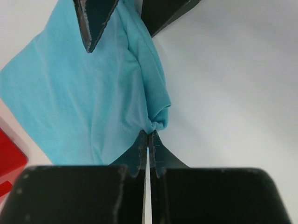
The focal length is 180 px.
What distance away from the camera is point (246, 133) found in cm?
19.5

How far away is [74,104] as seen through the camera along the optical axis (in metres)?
0.22

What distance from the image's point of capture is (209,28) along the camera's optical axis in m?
0.19

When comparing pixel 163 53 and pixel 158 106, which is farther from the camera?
pixel 163 53

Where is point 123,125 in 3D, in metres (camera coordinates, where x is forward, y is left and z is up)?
(0.170, 0.024, -0.013)

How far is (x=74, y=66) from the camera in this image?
0.676 ft

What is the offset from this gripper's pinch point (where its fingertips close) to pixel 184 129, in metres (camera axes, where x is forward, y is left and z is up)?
(0.064, -0.043, -0.004)

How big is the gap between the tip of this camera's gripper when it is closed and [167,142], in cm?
7.8

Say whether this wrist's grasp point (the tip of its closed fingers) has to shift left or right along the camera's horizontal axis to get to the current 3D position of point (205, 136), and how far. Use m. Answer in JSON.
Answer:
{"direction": "right", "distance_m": 0.066}

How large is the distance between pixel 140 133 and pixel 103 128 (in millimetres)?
70

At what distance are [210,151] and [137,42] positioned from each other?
144 mm

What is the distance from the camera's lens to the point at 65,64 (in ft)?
0.69

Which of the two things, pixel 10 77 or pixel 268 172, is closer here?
pixel 268 172

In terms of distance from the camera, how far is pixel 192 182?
0.03 metres

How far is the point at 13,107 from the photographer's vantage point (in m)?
0.25

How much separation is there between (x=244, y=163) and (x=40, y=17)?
32.5 centimetres

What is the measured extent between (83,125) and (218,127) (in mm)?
156

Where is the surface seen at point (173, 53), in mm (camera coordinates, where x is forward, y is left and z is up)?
(205, -27, 65)

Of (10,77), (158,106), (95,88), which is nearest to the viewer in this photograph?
(158,106)

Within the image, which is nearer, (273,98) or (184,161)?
(273,98)

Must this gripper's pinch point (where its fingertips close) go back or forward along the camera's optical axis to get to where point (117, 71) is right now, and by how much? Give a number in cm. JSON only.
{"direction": "forward", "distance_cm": 3.0}

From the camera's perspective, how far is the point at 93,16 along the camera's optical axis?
0.394 feet

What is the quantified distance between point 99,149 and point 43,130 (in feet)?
0.35

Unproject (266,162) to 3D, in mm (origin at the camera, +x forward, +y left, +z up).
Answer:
(195, -128, -56)

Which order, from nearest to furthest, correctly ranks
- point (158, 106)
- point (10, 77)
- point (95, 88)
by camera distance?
1. point (158, 106)
2. point (95, 88)
3. point (10, 77)

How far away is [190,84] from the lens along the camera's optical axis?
0.20 metres

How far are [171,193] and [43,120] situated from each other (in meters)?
0.26
